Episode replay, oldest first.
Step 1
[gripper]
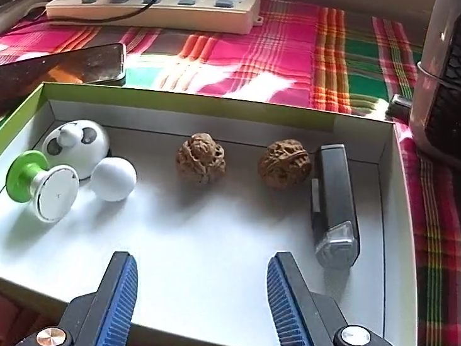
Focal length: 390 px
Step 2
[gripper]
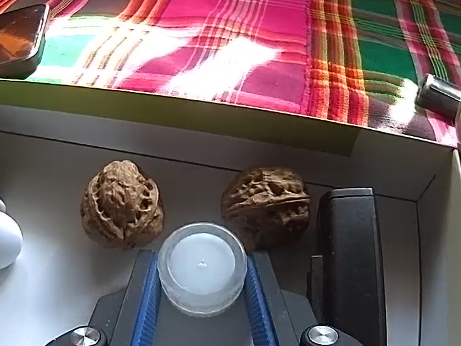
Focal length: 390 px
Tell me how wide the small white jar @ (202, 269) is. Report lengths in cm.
~2.6 cm
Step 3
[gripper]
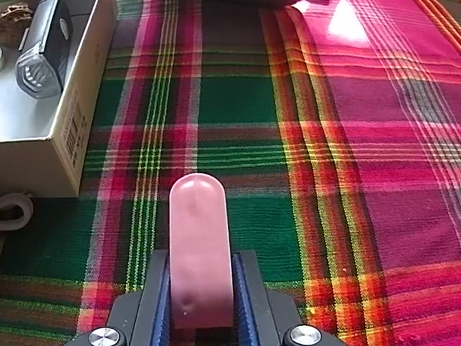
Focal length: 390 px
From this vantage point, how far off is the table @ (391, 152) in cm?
~15.9 cm
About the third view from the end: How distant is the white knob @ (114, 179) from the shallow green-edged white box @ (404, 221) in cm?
~15.3 cm
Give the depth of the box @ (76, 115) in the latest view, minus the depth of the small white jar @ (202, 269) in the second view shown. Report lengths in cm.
3.8 cm
